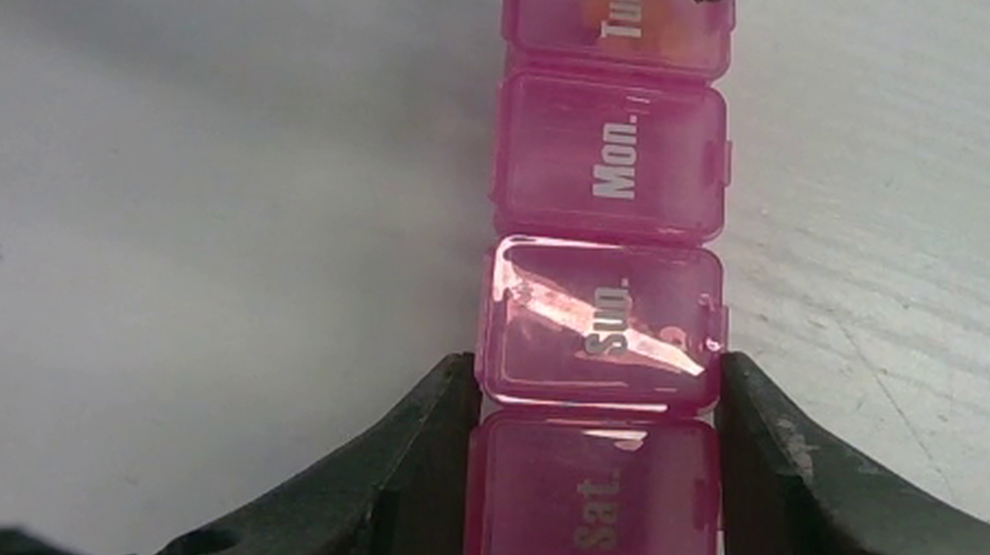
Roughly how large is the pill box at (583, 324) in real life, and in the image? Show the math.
Real span ≈ 3.8 cm
Edges: (484, 317), (725, 335)
Span in the image = √((725 − 484)² + (335 − 317)²) = 242 px
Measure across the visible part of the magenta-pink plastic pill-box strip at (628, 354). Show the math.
Real span ≈ 3.7 cm
Edges: (479, 351), (716, 356)
Span in the image = √((716 − 479)² + (356 − 351)²) = 237 px
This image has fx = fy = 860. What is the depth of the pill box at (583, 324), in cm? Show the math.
Depth = focal length × real span ÷ span in the image = 860 × 3.8 ÷ 242 = 13.5 cm
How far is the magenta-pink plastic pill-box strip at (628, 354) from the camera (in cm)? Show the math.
Depth = focal length × real span ÷ span in the image = 860 × 3.7 ÷ 237 = 13.4 cm
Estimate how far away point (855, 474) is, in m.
0.091
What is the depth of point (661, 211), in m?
0.139
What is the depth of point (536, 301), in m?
0.134
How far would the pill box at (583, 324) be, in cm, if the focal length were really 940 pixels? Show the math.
Depth = focal length × real span ÷ span in the image = 940 × 3.8 ÷ 242 = 14.8 cm
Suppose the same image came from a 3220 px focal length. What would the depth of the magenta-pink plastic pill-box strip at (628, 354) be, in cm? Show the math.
Depth = focal length × real span ÷ span in the image = 3220 × 3.7 ÷ 237 = 50.3 cm
